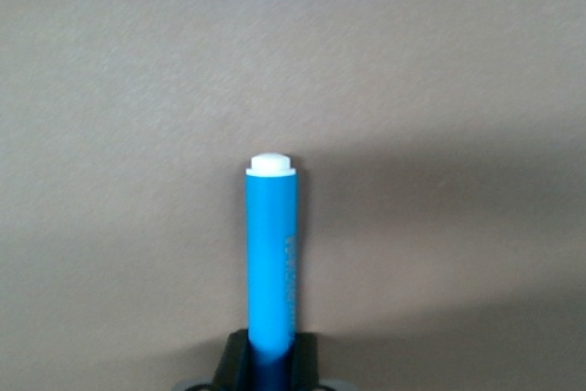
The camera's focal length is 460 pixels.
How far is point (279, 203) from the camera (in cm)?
13.9
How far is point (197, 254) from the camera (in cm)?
15.7
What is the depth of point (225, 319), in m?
0.159
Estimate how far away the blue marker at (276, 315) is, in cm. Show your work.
Physical span: about 1.5 cm
Edge pixels: (248, 315), (294, 315)
Span in the image = 294 - 248 = 46 px
Depth = focal length * physical span / span in the image = 460 * 1.5 / 46 = 15.0 cm
